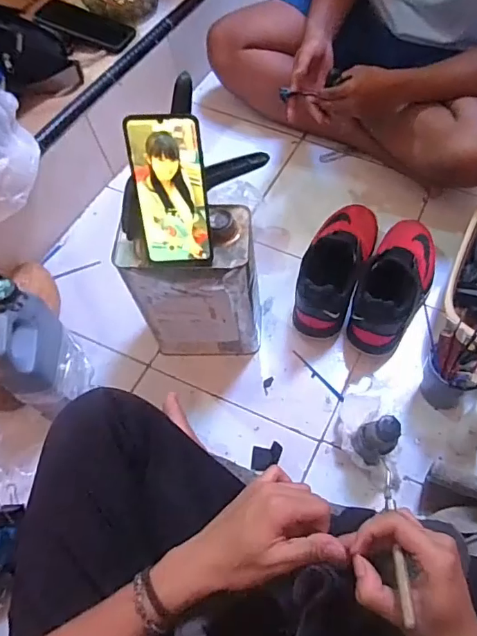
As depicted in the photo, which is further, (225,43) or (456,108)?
(225,43)

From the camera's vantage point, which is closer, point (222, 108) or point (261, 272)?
point (261, 272)

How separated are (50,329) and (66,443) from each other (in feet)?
0.72

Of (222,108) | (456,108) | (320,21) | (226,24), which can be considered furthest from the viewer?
(222,108)

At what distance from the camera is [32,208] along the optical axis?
2.951 ft

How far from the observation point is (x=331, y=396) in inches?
29.13

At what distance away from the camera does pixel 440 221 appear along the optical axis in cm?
86.5

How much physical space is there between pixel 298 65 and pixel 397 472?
678mm

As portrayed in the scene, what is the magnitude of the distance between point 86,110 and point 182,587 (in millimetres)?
802

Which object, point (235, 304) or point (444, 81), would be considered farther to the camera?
point (444, 81)

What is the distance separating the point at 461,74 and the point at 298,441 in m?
0.66

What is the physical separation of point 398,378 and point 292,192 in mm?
429

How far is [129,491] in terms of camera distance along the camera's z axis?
1.723 feet

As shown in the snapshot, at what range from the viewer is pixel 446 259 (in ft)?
2.74

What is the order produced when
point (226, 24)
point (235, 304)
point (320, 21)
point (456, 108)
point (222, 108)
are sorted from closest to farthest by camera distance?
point (235, 304)
point (456, 108)
point (320, 21)
point (226, 24)
point (222, 108)

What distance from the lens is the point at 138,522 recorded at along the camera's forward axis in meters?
0.52

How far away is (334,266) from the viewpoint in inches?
28.90

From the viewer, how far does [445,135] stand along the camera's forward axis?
2.478 ft

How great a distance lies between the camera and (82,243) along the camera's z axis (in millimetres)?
964

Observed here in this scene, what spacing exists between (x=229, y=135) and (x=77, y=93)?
11.41 inches

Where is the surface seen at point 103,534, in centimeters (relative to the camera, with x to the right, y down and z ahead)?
(-12.8, 21.7, 50.5)

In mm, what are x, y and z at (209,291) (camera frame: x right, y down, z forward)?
(-31, -32, 641)

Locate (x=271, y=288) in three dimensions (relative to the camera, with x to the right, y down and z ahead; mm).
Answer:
(65, -49, 845)
